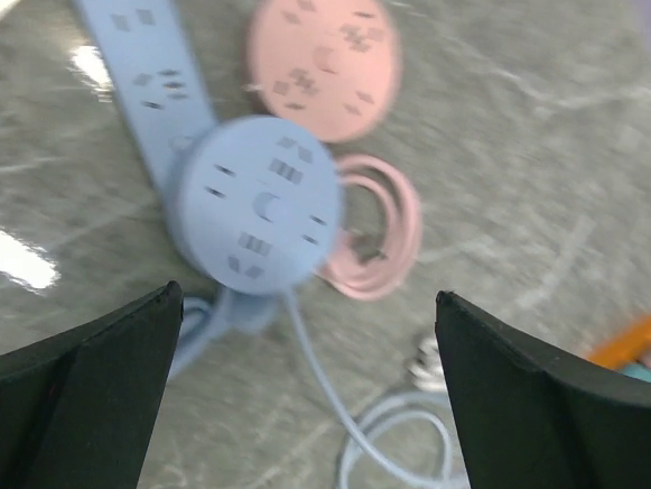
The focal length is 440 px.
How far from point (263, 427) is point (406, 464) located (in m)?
0.164

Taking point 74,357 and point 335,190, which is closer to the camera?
point 74,357

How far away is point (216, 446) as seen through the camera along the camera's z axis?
32.5 centimetres

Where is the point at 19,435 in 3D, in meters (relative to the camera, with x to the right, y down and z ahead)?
(-0.050, 0.032, 0.071)

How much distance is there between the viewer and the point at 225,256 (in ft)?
0.785

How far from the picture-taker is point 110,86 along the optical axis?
0.248 meters

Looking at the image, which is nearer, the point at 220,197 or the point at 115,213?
the point at 220,197

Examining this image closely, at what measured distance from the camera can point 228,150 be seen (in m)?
0.232

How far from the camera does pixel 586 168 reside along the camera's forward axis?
0.448m

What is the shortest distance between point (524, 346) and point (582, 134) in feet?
1.388

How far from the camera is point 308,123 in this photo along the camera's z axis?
276 millimetres

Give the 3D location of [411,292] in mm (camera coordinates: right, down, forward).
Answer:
(74, 41, 378)

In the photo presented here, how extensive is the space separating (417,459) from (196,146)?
0.360 metres

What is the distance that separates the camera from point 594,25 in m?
0.412

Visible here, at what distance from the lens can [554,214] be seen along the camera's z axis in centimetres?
44.0

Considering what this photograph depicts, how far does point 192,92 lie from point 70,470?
20.5 centimetres

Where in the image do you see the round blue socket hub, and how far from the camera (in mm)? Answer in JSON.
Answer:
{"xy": [262, 204], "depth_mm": 246}

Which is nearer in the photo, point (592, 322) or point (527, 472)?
point (527, 472)
